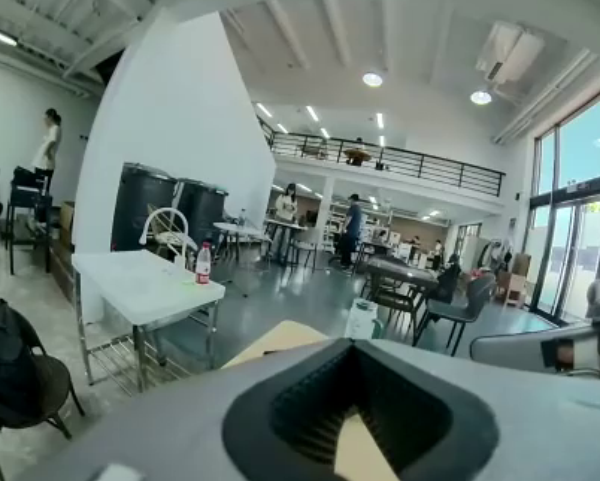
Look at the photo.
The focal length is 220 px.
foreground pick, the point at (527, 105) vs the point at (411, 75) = the point at (527, 105)
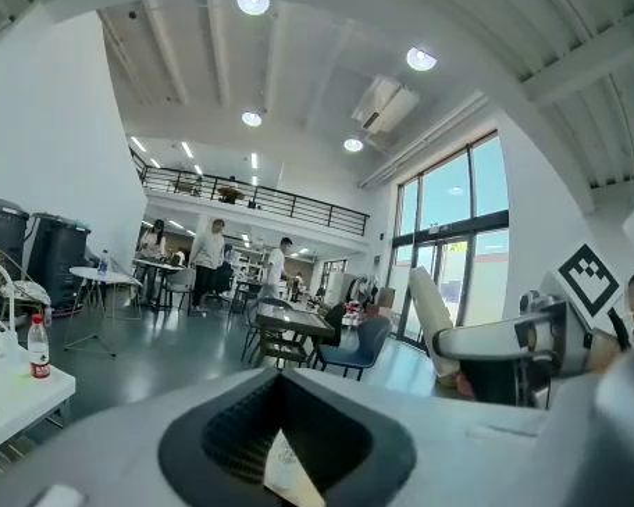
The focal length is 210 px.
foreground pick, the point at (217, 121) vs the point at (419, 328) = the point at (419, 328)
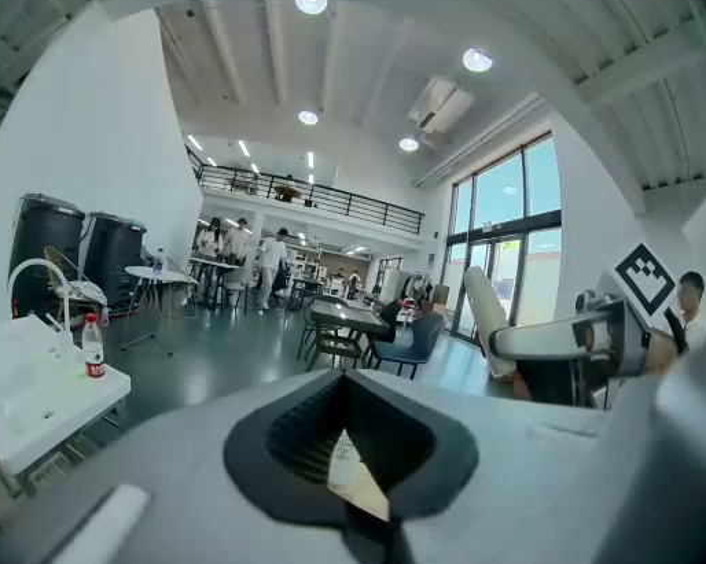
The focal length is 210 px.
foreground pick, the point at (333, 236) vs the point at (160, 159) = the point at (160, 159)
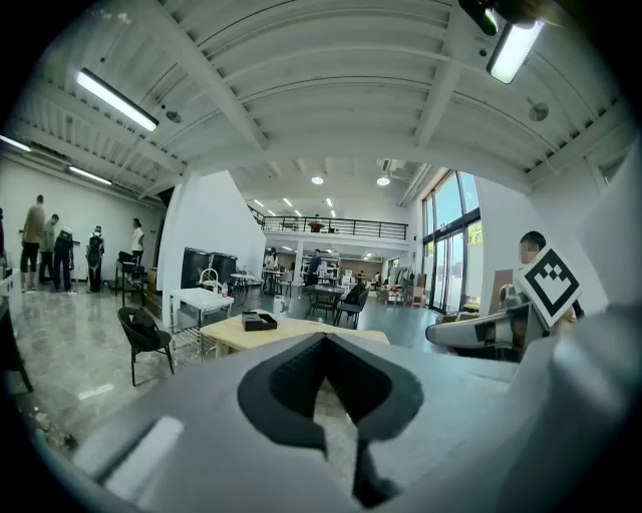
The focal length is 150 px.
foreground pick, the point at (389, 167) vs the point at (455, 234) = the point at (455, 234)
